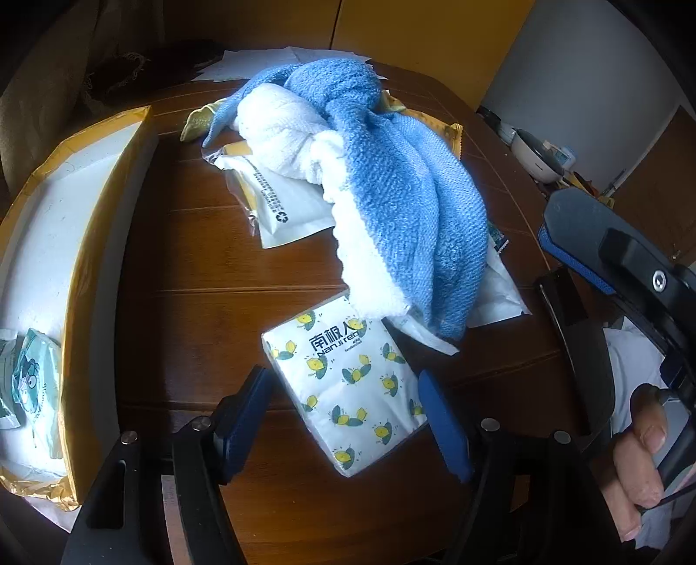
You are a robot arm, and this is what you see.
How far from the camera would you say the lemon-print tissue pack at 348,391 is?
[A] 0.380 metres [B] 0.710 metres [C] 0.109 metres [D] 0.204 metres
[C]
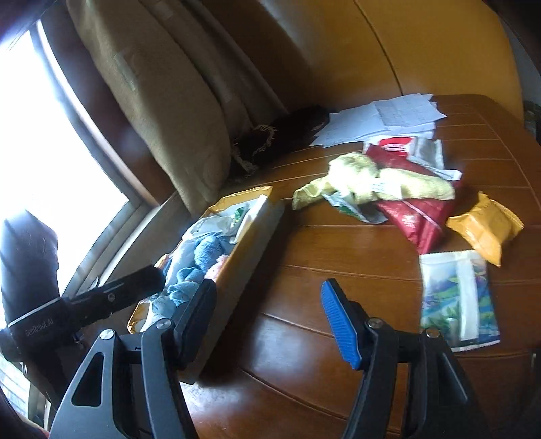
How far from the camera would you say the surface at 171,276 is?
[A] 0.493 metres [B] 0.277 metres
[B]
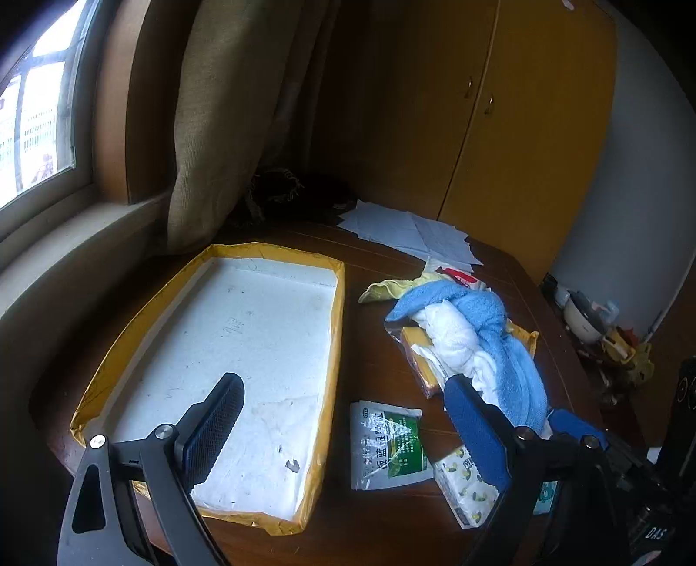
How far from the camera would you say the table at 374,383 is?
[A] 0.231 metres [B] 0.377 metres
[A]
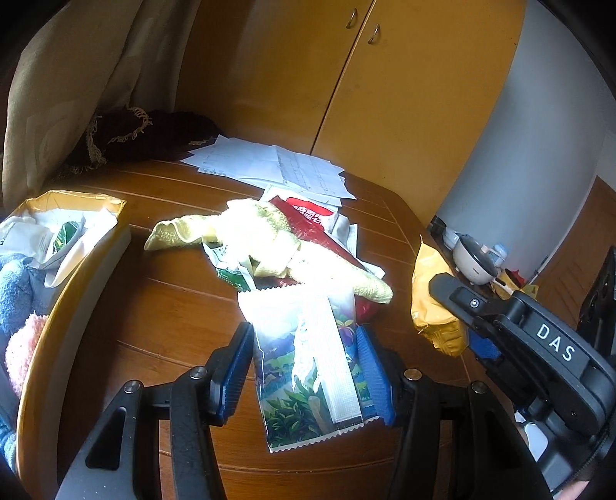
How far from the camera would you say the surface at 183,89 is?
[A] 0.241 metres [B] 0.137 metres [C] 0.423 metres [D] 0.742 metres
[C]
